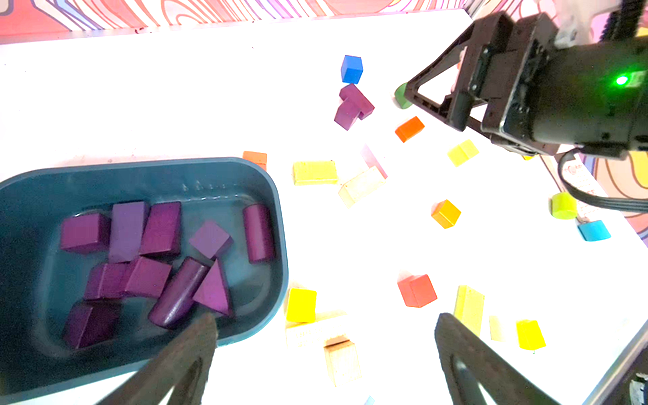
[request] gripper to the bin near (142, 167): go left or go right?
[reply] left
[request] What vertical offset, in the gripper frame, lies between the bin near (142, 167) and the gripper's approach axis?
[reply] up 1.5 centimeters
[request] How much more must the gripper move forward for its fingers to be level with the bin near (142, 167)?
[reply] 14.4 centimeters
